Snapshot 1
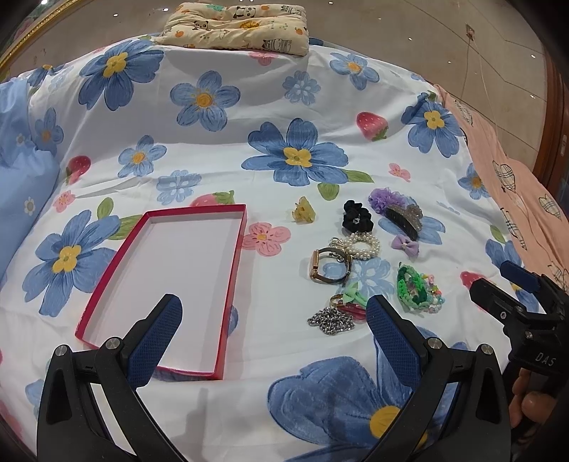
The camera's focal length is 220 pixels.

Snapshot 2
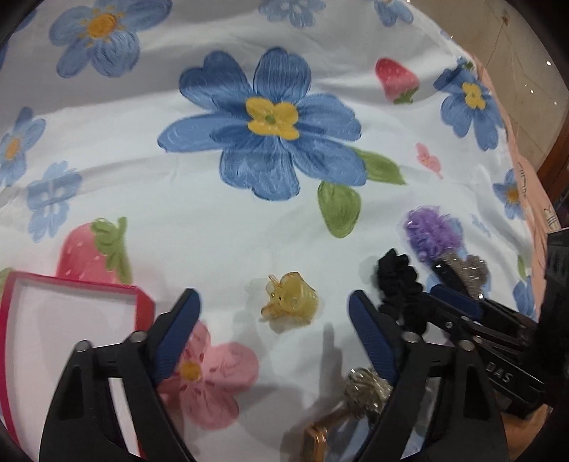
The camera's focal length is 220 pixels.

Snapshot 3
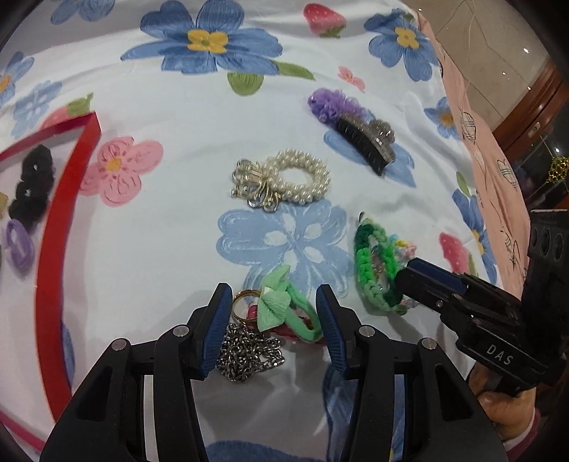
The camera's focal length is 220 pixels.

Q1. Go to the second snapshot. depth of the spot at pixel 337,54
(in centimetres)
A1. 26.6 cm

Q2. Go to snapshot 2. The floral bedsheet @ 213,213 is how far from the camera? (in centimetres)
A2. 18.4 cm

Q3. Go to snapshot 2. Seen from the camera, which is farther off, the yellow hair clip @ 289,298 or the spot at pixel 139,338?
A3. the yellow hair clip @ 289,298

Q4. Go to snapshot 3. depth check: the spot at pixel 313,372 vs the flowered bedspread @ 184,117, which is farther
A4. the flowered bedspread @ 184,117

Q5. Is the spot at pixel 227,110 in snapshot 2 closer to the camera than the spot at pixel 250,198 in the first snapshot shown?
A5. yep

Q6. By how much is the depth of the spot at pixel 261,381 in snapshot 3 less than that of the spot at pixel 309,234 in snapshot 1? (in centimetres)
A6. 25.0 cm

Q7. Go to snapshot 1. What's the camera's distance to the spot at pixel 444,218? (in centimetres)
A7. 41.3 cm

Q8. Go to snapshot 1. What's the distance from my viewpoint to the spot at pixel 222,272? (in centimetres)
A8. 30.0 cm

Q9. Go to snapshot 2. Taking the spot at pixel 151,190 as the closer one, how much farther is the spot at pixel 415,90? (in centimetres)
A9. 12.6 cm

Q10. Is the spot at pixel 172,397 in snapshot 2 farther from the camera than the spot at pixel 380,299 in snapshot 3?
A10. nope

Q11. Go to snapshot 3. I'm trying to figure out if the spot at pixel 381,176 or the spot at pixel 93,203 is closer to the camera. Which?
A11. the spot at pixel 93,203

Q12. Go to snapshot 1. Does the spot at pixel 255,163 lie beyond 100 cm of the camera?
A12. nope

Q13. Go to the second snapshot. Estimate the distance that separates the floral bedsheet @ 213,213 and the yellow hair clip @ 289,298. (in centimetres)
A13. 9.9 cm

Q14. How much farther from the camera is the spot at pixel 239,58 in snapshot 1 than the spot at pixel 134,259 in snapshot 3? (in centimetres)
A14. 31.3 cm

